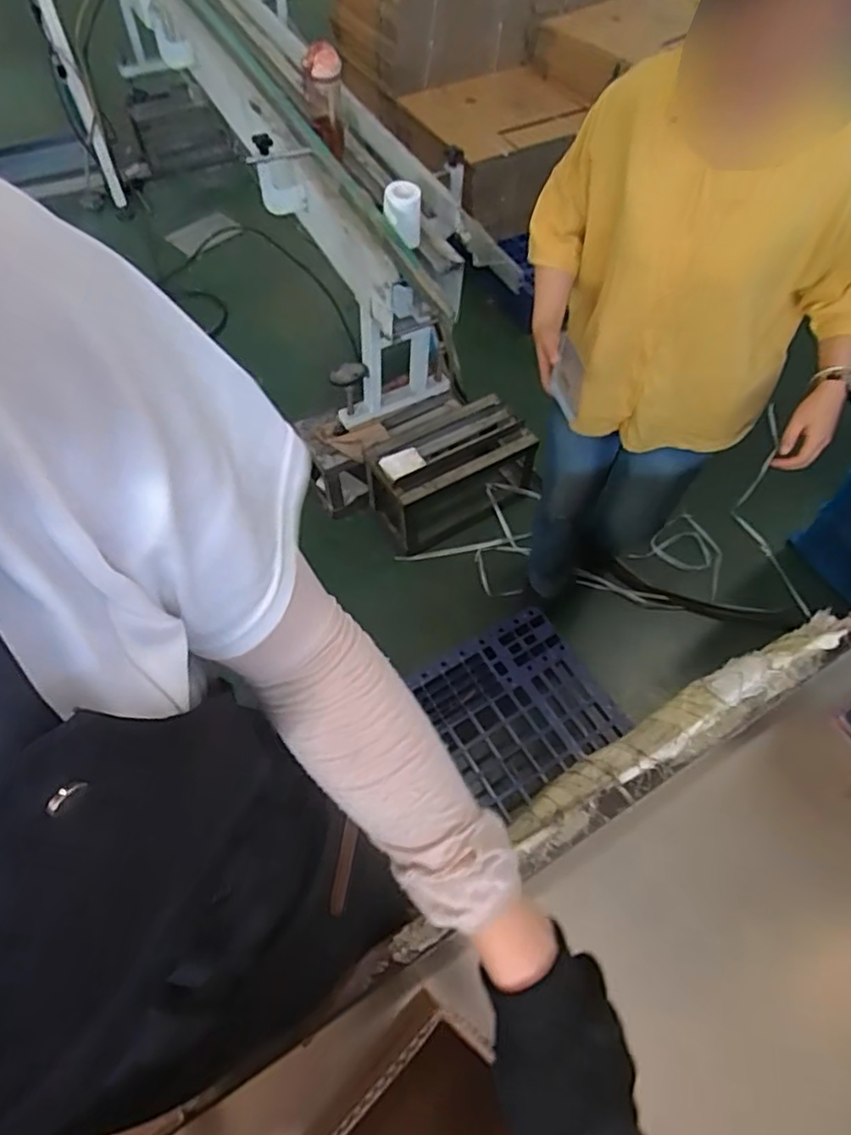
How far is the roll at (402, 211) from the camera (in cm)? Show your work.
Opposite edges: (407, 181), (407, 248)
Real size: about 14.1 cm
Apparent size = 248 - 181 = 67 px
Focal length: about 640 px
Depth = focal length * real size / apparent size = 640 * 14.1 / 67 = 134.7 cm
